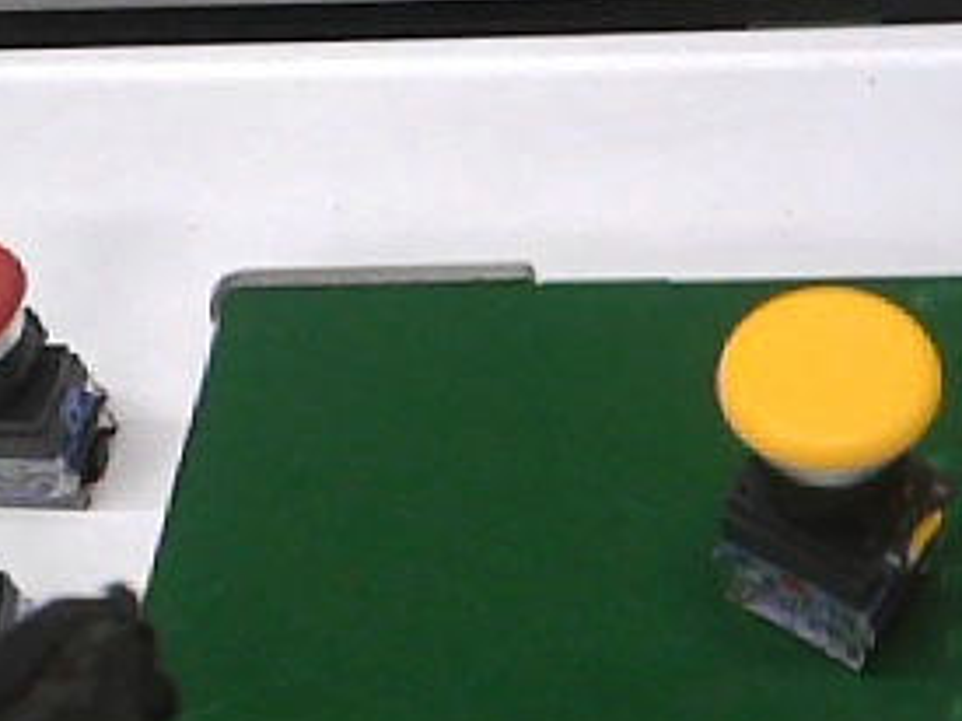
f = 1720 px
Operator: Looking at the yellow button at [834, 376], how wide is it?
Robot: approx. 0.039 metres
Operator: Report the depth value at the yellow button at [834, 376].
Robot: approx. 0.308 metres
